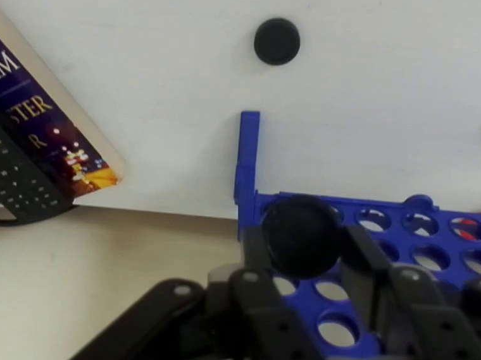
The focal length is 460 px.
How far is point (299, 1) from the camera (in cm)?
30.1
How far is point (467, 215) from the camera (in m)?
0.342
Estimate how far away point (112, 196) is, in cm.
43.6
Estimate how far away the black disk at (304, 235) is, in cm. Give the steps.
Physical span ~ 3.1 cm
Edges: (292, 195), (316, 276)
Span in the image = sqrt((316 - 292)**2 + (276 - 195)**2) = 84 px
Distance from the camera = focal length * physical span / span in the image = 460 * 3.1 / 84 = 17.0 cm
